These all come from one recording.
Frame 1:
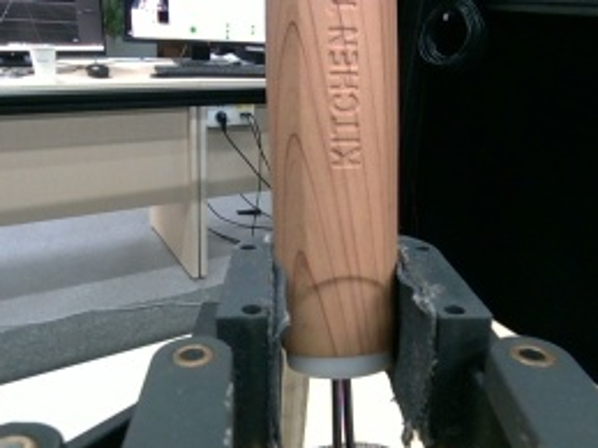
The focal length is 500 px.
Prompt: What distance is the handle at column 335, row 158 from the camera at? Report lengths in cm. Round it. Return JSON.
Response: {"value_cm": 10}

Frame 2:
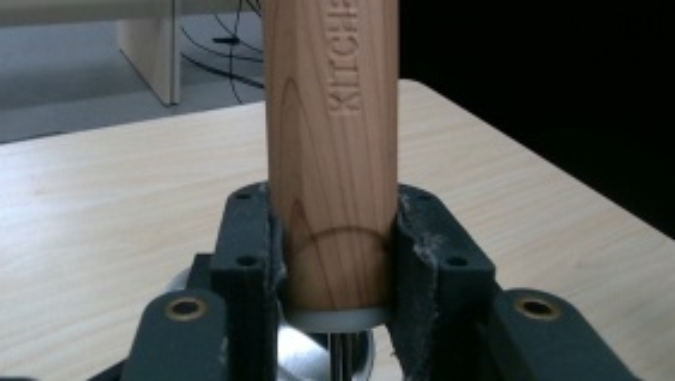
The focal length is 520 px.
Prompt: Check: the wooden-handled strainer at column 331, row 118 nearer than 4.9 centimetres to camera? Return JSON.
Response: {"value": false}

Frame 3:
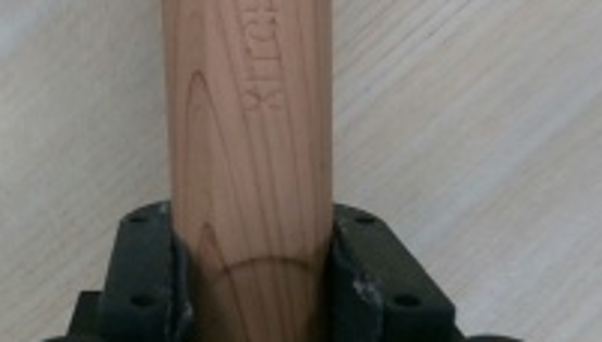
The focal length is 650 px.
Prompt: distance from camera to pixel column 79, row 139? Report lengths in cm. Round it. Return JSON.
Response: {"value_cm": 13}

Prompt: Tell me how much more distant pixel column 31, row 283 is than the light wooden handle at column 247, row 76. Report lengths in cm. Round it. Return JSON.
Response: {"value_cm": 4}

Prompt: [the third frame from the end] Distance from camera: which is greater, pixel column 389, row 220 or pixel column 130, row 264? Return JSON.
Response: {"value": "pixel column 130, row 264"}

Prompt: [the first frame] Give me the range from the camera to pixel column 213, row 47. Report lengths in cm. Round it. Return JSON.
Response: {"value_cm": 202}

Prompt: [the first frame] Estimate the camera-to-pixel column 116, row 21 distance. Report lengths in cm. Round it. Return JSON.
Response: {"value_cm": 184}

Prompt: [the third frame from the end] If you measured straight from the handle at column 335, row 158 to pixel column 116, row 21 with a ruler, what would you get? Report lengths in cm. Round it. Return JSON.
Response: {"value_cm": 200}

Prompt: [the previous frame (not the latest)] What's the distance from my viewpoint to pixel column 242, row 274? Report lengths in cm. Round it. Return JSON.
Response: {"value_cm": 8}

